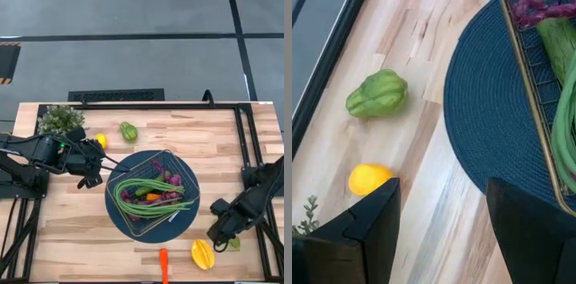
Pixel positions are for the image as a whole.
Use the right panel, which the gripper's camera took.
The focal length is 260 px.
the green pepper at 376,93 left or right of hand ... Left.
the dark cucumber at 562,47 left or right of hand ... Right.
the small yellow fruit at 369,177 left or right of hand ... Left.
the dark cucumber at 562,47 range from camera ... 30.7 cm.
forward gap from the jaw tips along the tool axis to the green pepper at 376,93 ... 26.6 cm.
wrist-cam vertical offset from the gripper axis to the dark cucumber at 562,47 ... Up: 6.1 cm.
forward fingertip travel left to the small yellow fruit at 369,177 ... 21.4 cm.
